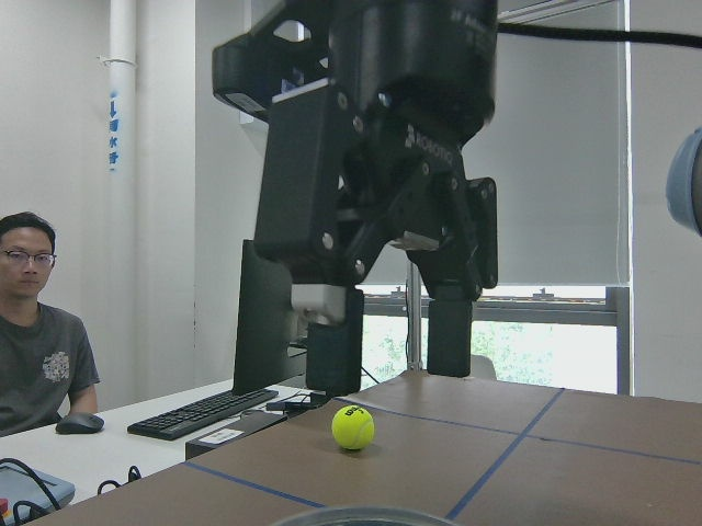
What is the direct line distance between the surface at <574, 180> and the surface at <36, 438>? Around 7.6 ft
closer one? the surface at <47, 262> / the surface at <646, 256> The surface at <47, 262>
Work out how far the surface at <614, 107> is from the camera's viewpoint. Around 7.6 ft
